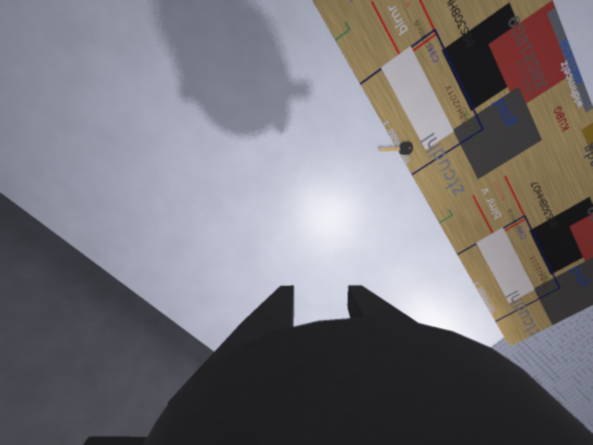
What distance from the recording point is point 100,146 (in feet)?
1.281

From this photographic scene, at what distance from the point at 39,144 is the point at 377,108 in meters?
0.501

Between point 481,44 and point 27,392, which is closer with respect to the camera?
point 27,392

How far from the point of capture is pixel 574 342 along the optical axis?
5.056ft

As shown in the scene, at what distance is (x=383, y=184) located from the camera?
0.401 m

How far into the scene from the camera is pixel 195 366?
48.3 cm

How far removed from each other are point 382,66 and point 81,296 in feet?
1.906

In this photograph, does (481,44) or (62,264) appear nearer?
(481,44)

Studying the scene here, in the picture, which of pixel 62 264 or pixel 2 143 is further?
pixel 62 264

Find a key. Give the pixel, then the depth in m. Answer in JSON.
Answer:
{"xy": [400, 148], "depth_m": 0.384}

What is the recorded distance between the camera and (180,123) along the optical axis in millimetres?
381

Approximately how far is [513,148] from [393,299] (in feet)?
0.962

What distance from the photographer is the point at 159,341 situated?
0.469 m

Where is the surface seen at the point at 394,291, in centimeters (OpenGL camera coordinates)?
(16.7, -11.8, -44.6)

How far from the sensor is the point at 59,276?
0.426 meters

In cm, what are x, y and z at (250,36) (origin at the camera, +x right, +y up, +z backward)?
(-6.2, 25.0, -35.3)

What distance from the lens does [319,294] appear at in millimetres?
449

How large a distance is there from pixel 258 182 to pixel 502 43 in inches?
15.09
